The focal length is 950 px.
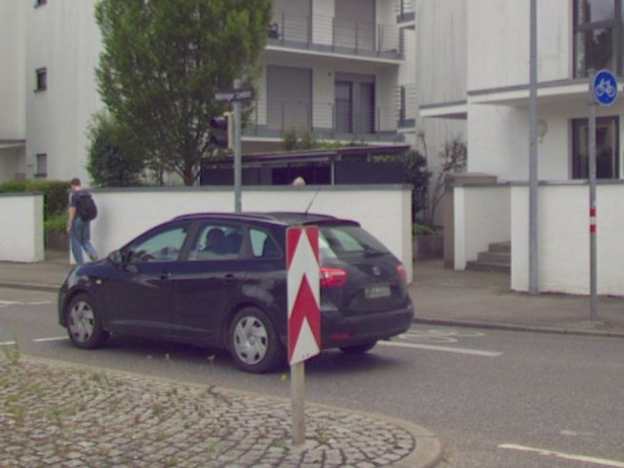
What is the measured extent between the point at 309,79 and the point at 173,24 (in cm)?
1205

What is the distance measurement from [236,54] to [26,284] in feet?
21.8

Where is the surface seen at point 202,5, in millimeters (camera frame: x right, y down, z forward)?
(-2401, -4890, 20803)

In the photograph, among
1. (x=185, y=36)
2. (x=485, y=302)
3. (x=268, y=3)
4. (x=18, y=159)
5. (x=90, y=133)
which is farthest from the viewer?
(x=18, y=159)

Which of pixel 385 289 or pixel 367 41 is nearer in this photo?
pixel 385 289

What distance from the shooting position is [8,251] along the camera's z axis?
23.5 meters

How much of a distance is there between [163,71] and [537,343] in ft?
43.0

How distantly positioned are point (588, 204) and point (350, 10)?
2178 cm

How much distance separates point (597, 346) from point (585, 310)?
224cm

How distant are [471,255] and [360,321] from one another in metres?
1.31

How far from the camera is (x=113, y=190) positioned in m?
24.7

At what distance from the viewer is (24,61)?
119ft

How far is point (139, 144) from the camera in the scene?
23303 mm

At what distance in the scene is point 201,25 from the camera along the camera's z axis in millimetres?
20822

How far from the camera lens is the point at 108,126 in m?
25.0

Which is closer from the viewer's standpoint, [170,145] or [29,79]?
[170,145]

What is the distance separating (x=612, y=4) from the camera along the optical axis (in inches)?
715

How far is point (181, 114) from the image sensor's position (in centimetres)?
2143

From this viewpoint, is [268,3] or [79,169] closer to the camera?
[268,3]

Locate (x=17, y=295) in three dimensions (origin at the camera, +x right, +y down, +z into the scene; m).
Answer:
(-5.31, 1.06, 17.55)

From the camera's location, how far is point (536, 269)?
13.7 metres

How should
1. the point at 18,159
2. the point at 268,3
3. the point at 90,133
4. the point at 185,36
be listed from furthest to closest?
the point at 18,159
the point at 90,133
the point at 268,3
the point at 185,36

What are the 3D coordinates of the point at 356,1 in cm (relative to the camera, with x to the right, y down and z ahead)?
(162, -812, 3385)
